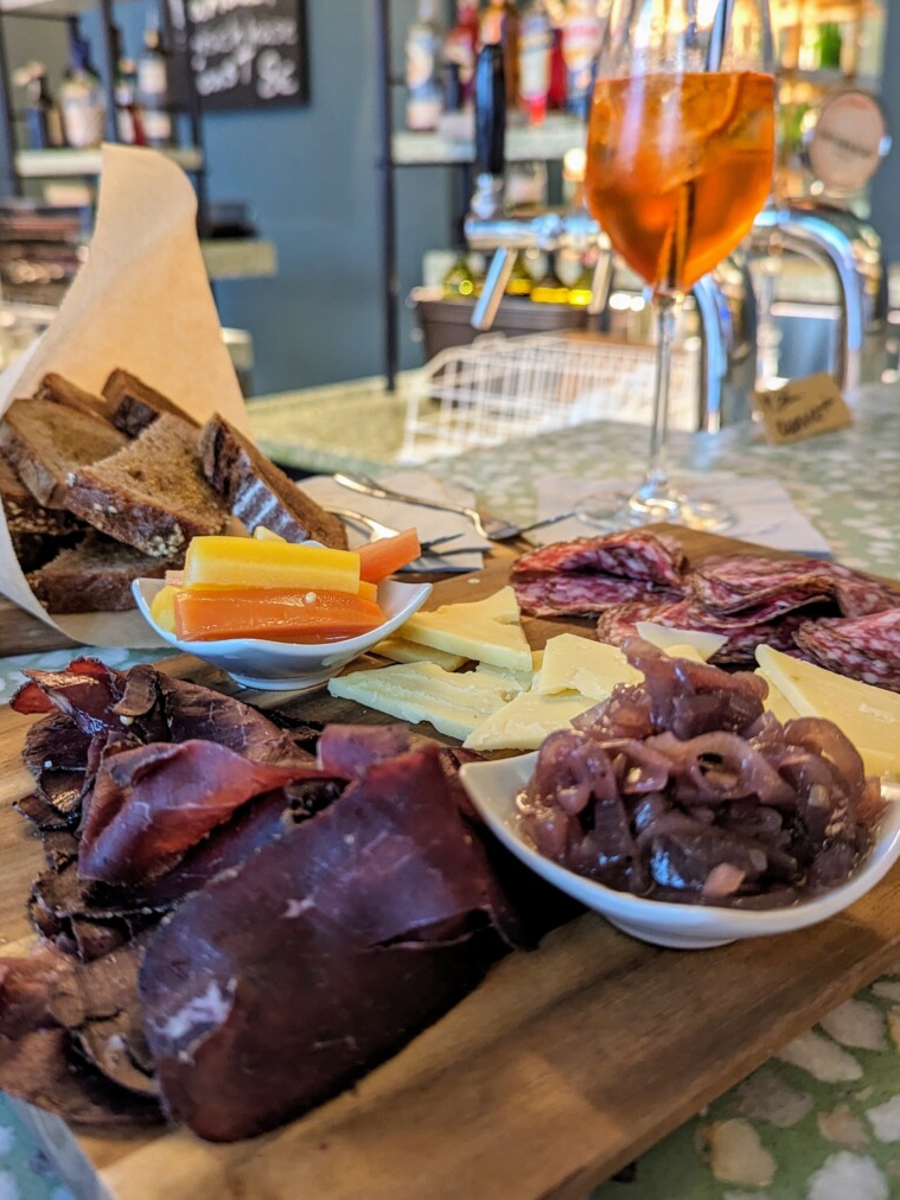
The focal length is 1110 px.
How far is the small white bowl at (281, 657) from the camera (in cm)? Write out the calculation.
Edges: (131, 591), (430, 593)
True size ~ 9.2 cm
Apparent size = sqrt((430 - 131)**2 + (593 - 591)**2) = 299 px
Depth = focal length * true size / apparent size = 1110 * 9.2 / 299 = 34.2 cm
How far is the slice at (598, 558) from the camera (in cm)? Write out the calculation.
Edges: (514, 563), (682, 575)
True size ~ 6.2 cm
Apparent size = sqrt((682 - 514)**2 + (575 - 563)**2) = 168 px
Depth = focal length * true size / apparent size = 1110 * 6.2 / 168 = 41.0 cm
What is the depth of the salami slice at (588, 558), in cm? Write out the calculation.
Edges: (519, 558), (682, 568)
True size ~ 6.0 cm
Apparent size = sqrt((682 - 519)**2 + (568 - 558)**2) = 163 px
Depth = focal length * true size / apparent size = 1110 * 6.0 / 163 = 40.9 cm
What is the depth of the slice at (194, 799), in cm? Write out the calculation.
Edges: (108, 884), (308, 766)
True size ~ 4.7 cm
Apparent size = sqrt((308 - 108)**2 + (884 - 766)**2) = 232 px
Depth = focal length * true size / apparent size = 1110 * 4.7 / 232 = 22.5 cm
